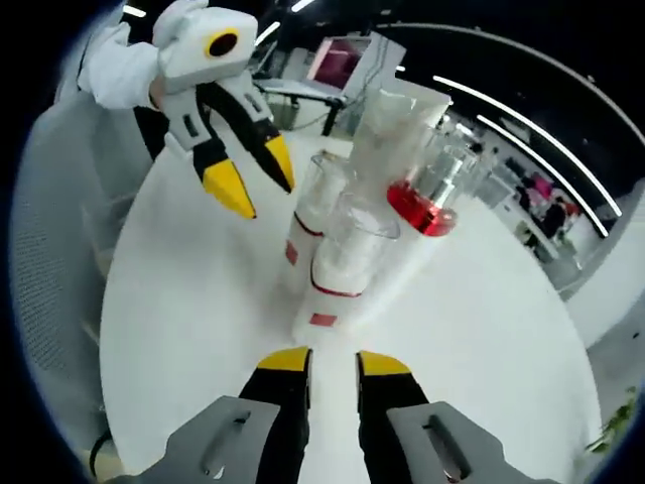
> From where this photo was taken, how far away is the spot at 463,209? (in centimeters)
roughly 57.3 cm
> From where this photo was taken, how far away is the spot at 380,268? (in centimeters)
roughly 12.2 cm
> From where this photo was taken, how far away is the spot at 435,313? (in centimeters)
roughly 22.8 cm
